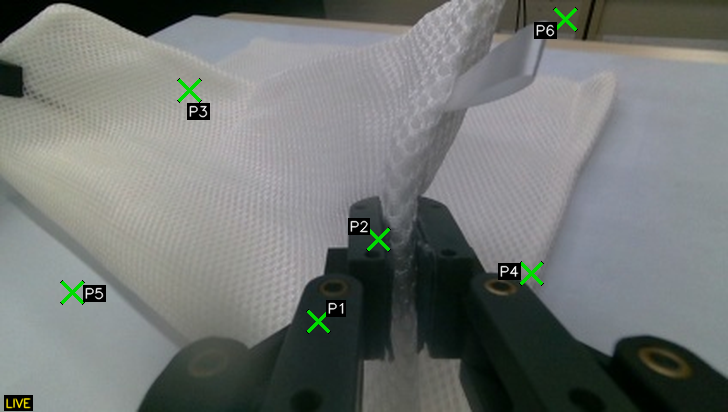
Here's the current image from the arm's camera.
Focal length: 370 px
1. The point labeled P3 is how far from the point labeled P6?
Approximately 162.7 cm.
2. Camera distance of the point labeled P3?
Approximately 30.2 cm.
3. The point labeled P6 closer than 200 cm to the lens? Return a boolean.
True
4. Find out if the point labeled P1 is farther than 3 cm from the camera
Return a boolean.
True
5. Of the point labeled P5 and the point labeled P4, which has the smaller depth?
The point labeled P4.
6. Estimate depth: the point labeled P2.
Approximately 8.6 cm.
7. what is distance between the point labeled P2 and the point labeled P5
Approximately 23.4 cm.
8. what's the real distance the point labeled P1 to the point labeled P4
Approximately 15.1 cm.
